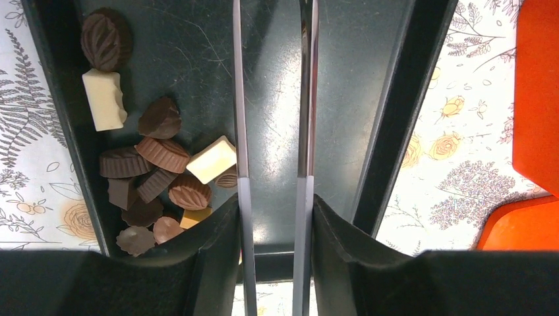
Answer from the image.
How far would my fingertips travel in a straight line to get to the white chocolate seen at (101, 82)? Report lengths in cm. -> Approx. 13 cm.
